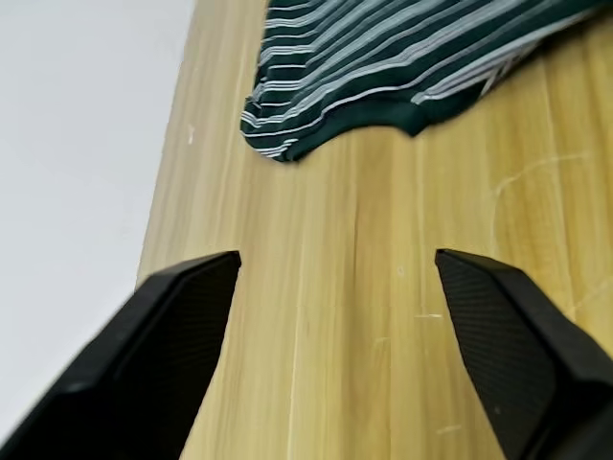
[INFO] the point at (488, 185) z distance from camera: 14.5cm.
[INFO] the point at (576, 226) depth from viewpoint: 11.9cm.
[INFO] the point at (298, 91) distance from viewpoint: 27.3cm.
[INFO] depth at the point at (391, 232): 17.8cm.
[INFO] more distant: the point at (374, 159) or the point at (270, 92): The point at (270, 92).
